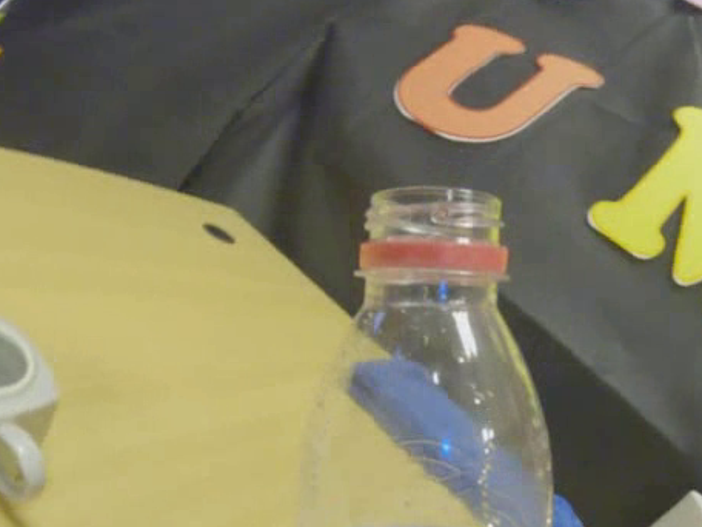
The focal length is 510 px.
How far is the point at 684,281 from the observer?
534 mm

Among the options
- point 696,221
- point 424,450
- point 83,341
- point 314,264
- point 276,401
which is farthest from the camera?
point 314,264

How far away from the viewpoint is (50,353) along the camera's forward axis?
12.15 inches

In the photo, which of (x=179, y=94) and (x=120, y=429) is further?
(x=179, y=94)

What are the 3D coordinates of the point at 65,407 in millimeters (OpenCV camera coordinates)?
(-185, 87, 265)

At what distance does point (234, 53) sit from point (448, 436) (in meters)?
1.170

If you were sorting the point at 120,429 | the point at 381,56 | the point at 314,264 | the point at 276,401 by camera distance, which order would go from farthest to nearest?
the point at 381,56 > the point at 314,264 > the point at 276,401 > the point at 120,429

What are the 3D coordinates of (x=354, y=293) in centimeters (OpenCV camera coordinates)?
(0.6, 5.4, 79.2)

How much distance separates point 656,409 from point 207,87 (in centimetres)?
112.4

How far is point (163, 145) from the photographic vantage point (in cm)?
108.7

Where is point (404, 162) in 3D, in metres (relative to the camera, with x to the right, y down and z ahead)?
(0.084, -0.198, 0.831)

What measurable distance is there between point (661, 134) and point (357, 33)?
728 millimetres

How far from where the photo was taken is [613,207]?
0.626 m

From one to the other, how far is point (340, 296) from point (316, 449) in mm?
711

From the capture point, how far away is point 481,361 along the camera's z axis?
9.4cm

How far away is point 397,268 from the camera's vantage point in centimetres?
10.1

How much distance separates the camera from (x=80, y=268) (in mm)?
460

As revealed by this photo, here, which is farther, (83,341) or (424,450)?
(83,341)

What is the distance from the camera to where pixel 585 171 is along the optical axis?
671mm

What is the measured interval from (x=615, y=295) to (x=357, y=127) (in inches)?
22.82

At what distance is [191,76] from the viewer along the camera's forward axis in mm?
1020

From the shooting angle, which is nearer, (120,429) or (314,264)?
(120,429)

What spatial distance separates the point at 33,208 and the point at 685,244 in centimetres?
83.0
